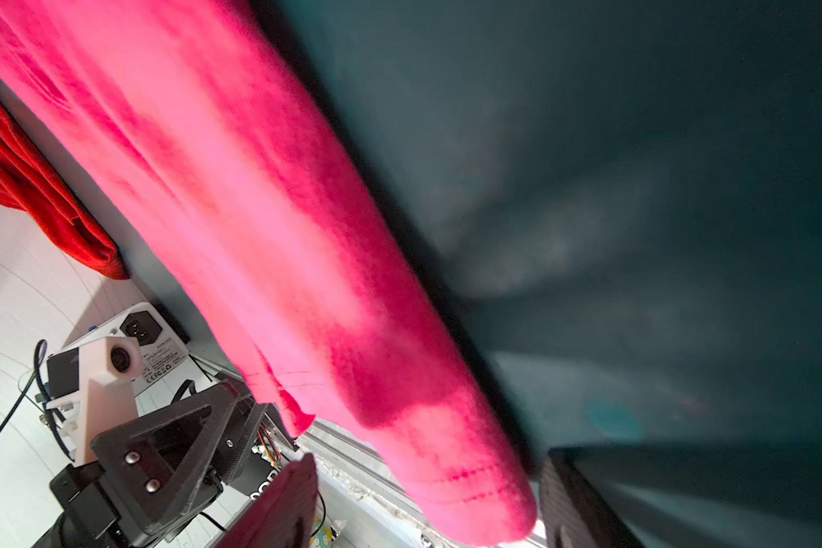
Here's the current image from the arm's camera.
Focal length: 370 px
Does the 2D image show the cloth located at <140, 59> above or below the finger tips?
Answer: above
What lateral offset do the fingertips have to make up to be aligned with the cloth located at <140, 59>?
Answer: left: 0.058 metres
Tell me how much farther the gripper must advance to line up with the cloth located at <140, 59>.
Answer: 0.024 metres
